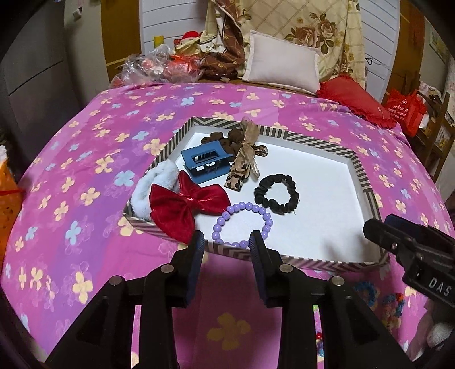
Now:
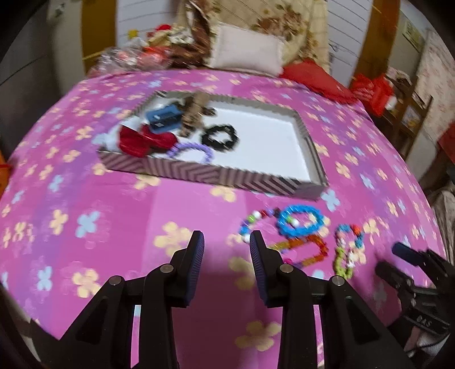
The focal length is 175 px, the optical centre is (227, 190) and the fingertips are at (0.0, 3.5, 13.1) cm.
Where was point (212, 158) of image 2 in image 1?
[270, 224]
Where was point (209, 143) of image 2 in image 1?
[266, 203]
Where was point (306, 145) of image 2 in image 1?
[367, 201]
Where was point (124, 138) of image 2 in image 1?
[157, 205]
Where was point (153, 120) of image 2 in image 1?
[193, 164]
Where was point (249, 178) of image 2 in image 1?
[318, 265]
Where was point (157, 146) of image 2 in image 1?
[202, 210]
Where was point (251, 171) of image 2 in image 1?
[323, 260]
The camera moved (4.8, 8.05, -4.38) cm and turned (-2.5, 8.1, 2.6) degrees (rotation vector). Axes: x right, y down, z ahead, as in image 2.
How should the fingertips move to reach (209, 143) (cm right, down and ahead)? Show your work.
Same point in image 1: (266, 203)
Lens distortion: small
Corrected for the turn = (266, 203) rotated by (2.5, -8.1, -2.6) degrees = (241, 194)
Shift in y = 194 - 143 = 51 px
Pixels from centre = 194 - 190 = 4 px
Depth = (focal length * move down - pixels from centre * move ahead) / shift = (175 * 8.05 - 4 * (-4.38)) / 51 = (1408.75 - (-17.52)) / 51 = 1426.27 / 51 = 28.0 cm
Right of the camera: about -3.0 cm
Down from the camera: about -7.8 cm
Offset = (right, down, depth) - fingertips = (-3.0, -7.8, 28.0) - (0.0, 3.5, 13.1) = (-3.0, -11.3, 14.9) cm
Between the fingers? no
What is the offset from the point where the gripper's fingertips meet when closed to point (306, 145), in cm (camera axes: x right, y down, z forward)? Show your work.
Same point in image 1: (367, 201)
Lens distortion: too large to triangulate
Depth by eye: about 28.4 cm
Right of the camera: about 14.2 cm
Down from the camera: about -8.1 cm
Offset = (right, down, depth) - fingertips = (14.2, -8.1, 28.4) - (0.0, 3.5, 13.1) = (14.2, -11.6, 15.3) cm
Between the fingers? no
